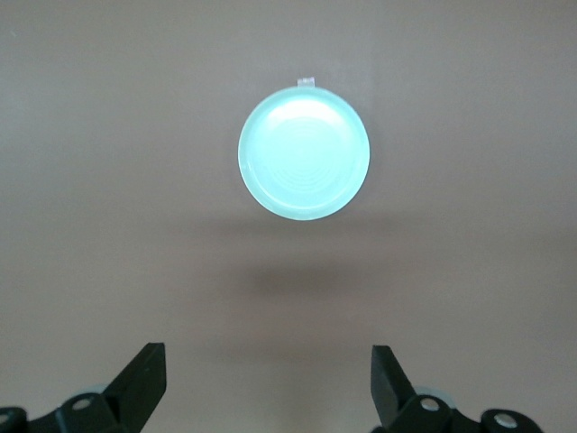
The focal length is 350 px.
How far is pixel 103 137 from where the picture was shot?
51.2 cm

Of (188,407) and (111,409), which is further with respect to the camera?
(188,407)

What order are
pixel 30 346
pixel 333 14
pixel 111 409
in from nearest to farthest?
pixel 111 409, pixel 333 14, pixel 30 346

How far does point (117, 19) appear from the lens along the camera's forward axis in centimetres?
47.8

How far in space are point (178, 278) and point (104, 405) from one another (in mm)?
466

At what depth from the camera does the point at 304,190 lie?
0.51 meters

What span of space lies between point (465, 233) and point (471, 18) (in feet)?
0.96

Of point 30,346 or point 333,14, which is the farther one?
point 30,346

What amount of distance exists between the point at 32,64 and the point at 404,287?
2.083 ft

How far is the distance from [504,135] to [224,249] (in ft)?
1.43

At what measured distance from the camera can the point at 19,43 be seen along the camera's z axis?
49.1 cm

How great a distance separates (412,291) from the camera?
538 mm

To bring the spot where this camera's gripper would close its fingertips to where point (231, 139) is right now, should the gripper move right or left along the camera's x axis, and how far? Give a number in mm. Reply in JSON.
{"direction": "left", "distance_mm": 76}

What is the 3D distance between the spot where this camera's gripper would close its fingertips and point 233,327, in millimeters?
422

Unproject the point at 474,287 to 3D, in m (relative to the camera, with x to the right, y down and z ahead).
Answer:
(0.281, 0.102, 0.531)

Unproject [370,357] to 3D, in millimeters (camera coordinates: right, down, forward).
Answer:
(127, 222, 563)

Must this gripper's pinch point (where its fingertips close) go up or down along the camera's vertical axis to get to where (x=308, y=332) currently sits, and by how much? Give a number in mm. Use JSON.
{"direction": "down", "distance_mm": 117}

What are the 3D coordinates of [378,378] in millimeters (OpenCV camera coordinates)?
(35, 63, 138)

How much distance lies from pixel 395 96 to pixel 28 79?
52.5 centimetres

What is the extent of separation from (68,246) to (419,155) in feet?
1.82

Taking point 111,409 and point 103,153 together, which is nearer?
point 111,409

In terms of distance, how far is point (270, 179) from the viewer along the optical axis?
1.674 feet

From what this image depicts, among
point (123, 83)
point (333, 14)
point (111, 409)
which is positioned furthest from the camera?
point (123, 83)

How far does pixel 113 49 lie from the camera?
487 millimetres

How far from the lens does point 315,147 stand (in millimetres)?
500

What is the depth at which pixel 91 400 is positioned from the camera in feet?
0.34

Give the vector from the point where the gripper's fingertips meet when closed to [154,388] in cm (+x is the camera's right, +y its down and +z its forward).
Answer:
(-4.4, 0.5, -2.5)
